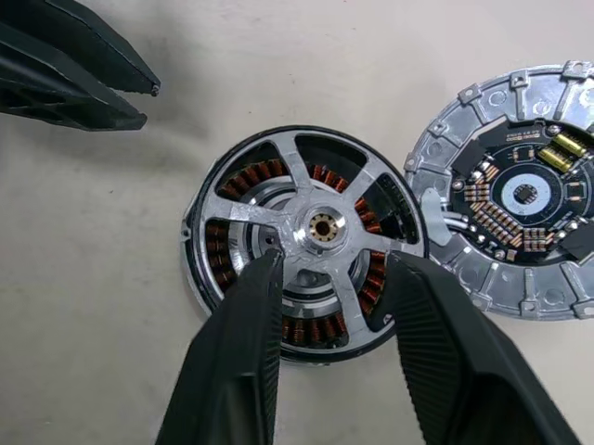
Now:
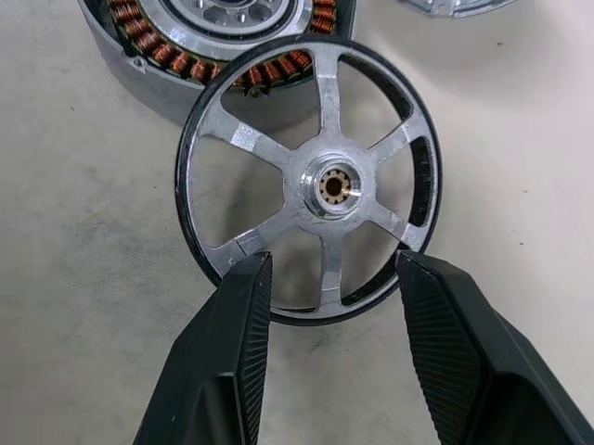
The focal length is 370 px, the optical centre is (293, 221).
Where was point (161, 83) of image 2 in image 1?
hidden
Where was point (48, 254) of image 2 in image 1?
out of view
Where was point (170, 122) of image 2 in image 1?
hidden
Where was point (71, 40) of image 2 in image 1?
[156, 253]
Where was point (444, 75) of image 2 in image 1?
hidden
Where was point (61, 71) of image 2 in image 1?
[143, 284]
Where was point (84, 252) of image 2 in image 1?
out of view
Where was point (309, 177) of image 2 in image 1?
moved
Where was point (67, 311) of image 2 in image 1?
out of view
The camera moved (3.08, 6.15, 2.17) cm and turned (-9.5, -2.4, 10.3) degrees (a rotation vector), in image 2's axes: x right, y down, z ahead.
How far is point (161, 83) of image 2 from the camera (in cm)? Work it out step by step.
Same point in image 1: hidden, so can't triangulate
Depth by eye ≈ 11.0 cm
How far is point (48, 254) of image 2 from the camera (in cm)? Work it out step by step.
Same point in image 1: out of view, so can't triangulate
Depth by eye ≈ 11.1 cm
